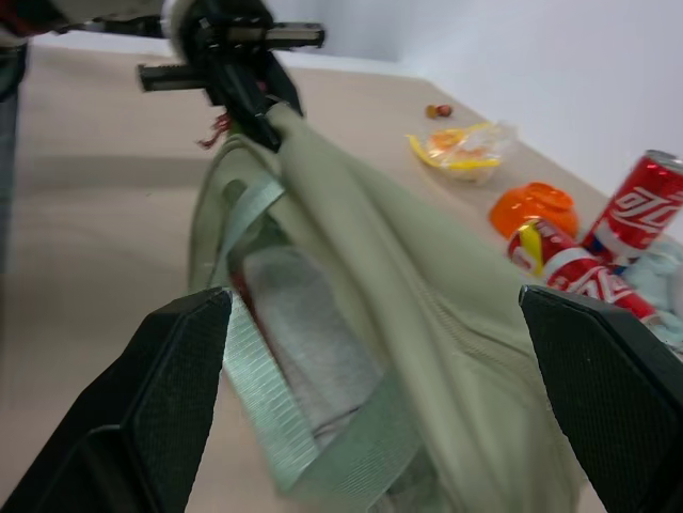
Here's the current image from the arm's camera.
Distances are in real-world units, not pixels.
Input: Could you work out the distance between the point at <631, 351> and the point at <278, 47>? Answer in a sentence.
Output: The distance is about 26.9cm.
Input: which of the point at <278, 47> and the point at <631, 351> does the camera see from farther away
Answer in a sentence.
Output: It's the point at <278, 47>.
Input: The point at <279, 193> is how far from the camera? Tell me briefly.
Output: Depth: 21.7cm.
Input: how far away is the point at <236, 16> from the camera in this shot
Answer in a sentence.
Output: Its depth is about 24.7cm.
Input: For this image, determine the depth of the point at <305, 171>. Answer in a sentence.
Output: I'd estimate 20.5cm.
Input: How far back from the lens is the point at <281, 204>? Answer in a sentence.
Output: It's about 21.8cm away.
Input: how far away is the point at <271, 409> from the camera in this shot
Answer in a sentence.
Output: It's roughly 21.6cm from the lens.
